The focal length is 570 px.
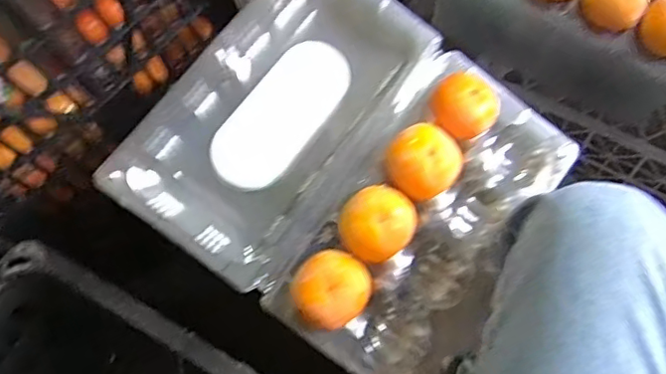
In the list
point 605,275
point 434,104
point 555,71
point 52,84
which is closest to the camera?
point 605,275

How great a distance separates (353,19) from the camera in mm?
473

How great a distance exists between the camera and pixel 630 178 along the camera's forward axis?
64.1 cm

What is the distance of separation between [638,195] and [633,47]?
18.3 centimetres

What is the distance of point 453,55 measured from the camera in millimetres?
471

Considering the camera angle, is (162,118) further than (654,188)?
No

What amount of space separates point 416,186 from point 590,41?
0.792ft

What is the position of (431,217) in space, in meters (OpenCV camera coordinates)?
(0.078, 0.023, 0.441)

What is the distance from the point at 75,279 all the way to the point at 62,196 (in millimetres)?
154

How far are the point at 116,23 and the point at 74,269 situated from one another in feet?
0.702

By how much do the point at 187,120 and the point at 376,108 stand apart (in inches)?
6.00

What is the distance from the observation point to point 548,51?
1.879 feet

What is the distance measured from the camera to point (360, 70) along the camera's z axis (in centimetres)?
47.9

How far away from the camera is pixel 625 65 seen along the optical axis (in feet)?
1.656

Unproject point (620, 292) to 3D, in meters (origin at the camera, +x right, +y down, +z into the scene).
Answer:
(0.184, 0.068, 0.349)

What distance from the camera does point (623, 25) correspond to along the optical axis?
0.482 meters

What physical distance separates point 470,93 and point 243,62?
18.8cm

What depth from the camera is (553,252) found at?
370mm

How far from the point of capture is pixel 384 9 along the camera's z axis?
1.541 feet

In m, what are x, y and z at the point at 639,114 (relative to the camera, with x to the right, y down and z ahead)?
(0.329, -0.077, 0.576)

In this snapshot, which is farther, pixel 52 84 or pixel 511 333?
pixel 52 84

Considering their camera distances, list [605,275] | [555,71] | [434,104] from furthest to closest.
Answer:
[555,71], [434,104], [605,275]

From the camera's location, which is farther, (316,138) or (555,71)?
(555,71)
